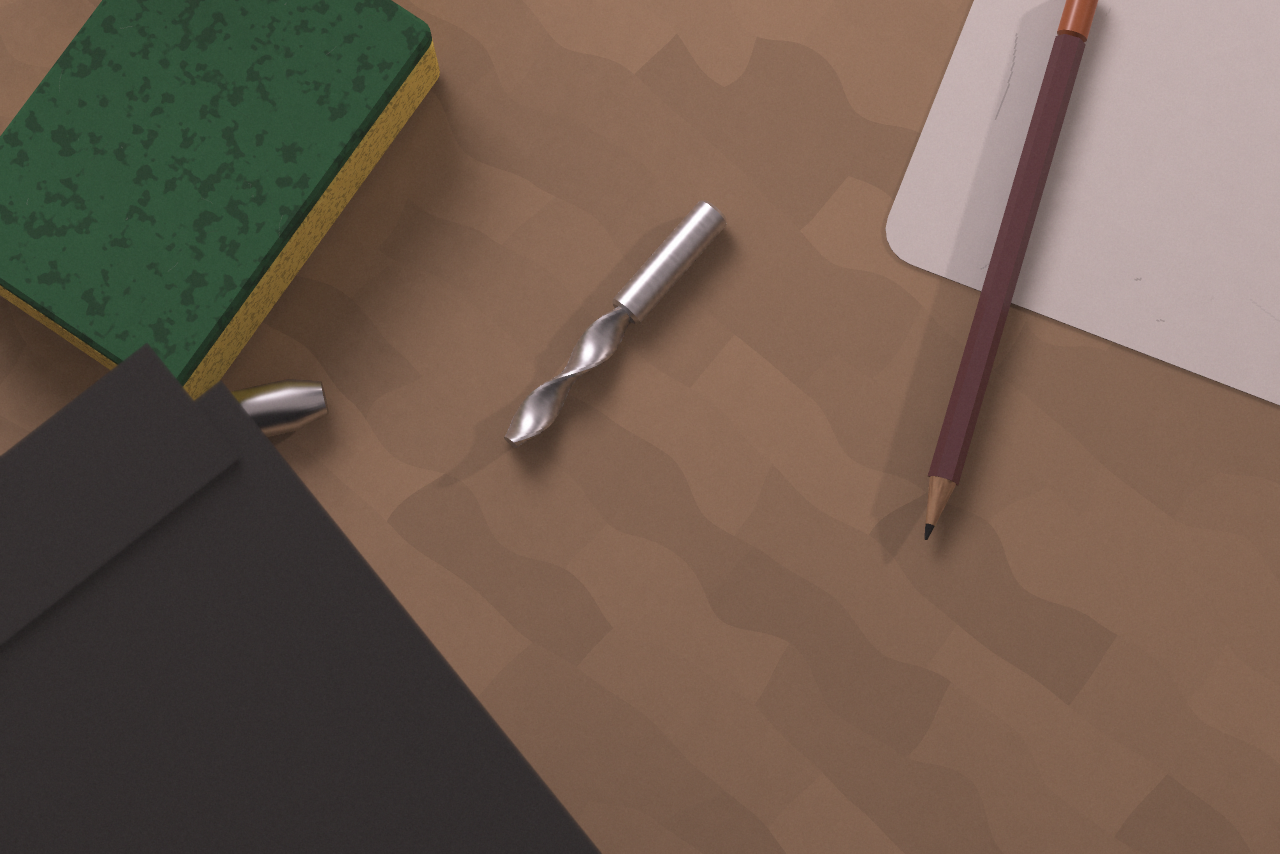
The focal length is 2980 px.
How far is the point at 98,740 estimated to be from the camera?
30.0 cm

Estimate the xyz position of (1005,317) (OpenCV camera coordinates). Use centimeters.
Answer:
(8.2, -2.5, 66.8)

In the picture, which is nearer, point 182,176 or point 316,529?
point 316,529

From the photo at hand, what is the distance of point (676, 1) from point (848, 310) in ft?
0.273

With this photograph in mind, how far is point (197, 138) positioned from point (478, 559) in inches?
4.38

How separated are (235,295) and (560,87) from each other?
94mm

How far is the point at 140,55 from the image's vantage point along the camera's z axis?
2.152 ft

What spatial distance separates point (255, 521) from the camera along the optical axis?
304 millimetres

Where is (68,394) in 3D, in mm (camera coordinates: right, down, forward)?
(-129, -7, 672)

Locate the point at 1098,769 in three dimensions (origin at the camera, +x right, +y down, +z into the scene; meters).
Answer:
(0.100, 0.075, 0.653)

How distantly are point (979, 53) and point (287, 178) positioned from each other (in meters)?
0.162

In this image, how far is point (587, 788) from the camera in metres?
0.653

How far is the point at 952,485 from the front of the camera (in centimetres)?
66.0

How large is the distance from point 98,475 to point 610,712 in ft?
1.180

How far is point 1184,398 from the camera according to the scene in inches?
26.34

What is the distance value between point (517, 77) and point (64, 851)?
0.408m

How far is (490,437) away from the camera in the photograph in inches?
26.33

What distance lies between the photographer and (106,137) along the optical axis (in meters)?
0.652

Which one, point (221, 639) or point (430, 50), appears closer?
point (221, 639)

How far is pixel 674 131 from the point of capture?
0.683 metres

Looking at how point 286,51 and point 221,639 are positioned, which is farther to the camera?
point 286,51
